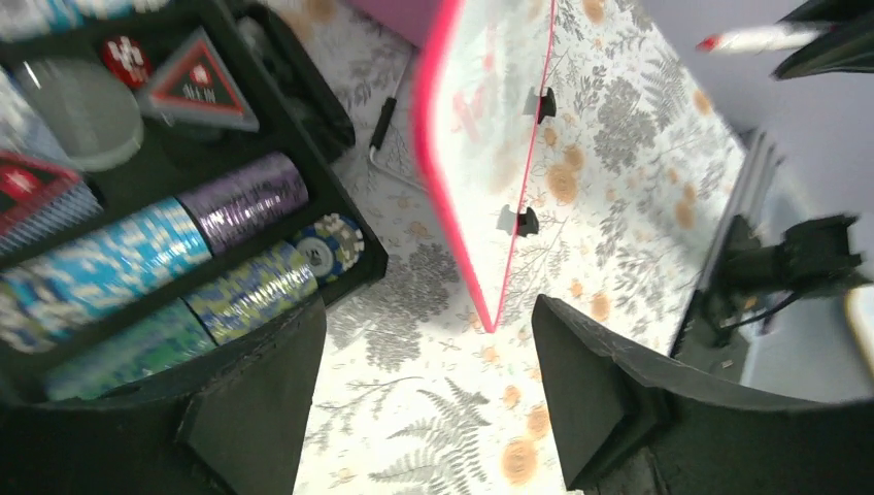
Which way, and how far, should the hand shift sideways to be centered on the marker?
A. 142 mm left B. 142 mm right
B
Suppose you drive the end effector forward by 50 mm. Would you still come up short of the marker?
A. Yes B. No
A
